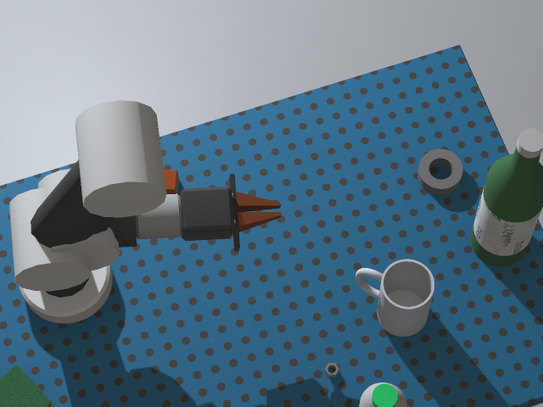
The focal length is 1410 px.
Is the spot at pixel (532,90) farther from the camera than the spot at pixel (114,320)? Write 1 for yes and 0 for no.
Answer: 1
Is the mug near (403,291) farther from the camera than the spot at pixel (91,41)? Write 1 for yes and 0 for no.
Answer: 0
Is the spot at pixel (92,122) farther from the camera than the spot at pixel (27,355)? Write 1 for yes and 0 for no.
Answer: 0
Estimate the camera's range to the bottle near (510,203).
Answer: 169 centimeters
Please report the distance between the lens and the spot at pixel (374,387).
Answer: 170 centimeters
